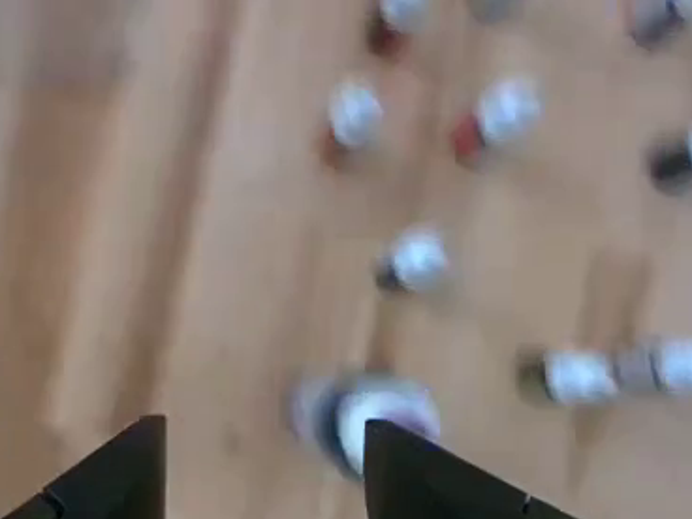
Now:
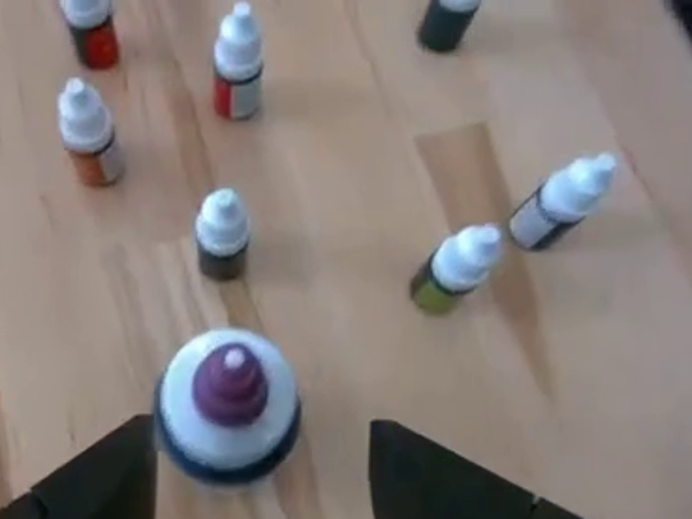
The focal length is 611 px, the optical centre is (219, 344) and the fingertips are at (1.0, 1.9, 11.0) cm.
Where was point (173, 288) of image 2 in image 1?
[345, 279]
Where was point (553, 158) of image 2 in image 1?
[684, 326]
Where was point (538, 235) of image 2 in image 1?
[638, 384]
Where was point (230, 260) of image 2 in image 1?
[402, 287]
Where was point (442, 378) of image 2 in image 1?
[502, 449]
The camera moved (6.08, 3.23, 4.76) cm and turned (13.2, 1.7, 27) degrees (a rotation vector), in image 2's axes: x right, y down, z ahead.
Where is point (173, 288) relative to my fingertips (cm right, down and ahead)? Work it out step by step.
In image 1: (345, 279)
Lens distortion: small
Without the rotation = (345, 279) rotated by (-13.2, -1.7, -27) degrees = (316, 370)
Shift in x = 316 − 173 = 143 px
Pixels from centre = 316 − 219 = 97 px
Depth = (focal length × move right − pixels from centre × move ahead) / shift = (611 × 6.08 − 97 × 4.76) / 143 = (3714.88 − 461.72) / 143 = 3253.16 / 143 = 22.7 cm
Right of the camera = (x − centre x) × depth / focal length = (173 − 219) × 22.7 / 611 = -1.7 cm
Down from the camera = (y − centre y) × depth / focal length = (288 − 344) × 22.7 / 611 = -2.1 cm
From the fingertips = (right, down, depth) − fingertips = (-1.7, -2.1, 22.7) − (1.0, 1.9, 11.0) = (-2.7, -4.0, 11.7) cm
Between the fingers? no
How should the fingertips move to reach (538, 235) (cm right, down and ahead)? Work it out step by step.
In image 1: (638, 384)
Lens distortion: small
Without the rotation = (638, 384) rotated by (-13.2, -1.7, -27) degrees = (619, 330)
Shift in y = 330 − 235 = 95 px
Pixels from centre = 330 − 344 = -14 px
Depth = (focal length × move down − pixels from centre × move ahead) / shift = (611 × 3.23 − (-14) × 4.76) / 95 = (1973.53 − (-66.64)) / 95 = 2040.17 / 95 = 21.5 cm
Right of the camera = (x − centre x) × depth / focal length = (538 − 219) × 21.5 / 611 = 11.2 cm
Down from the camera = (y − centre y) × depth / focal length = (235 − 344) × 21.5 / 611 = -3.8 cm
From the fingertips = (right, down, depth) − fingertips = (11.2, -3.8, 21.5) − (1.0, 1.9, 11.0) = (10.2, -5.7, 10.5) cm
Between the fingers? no
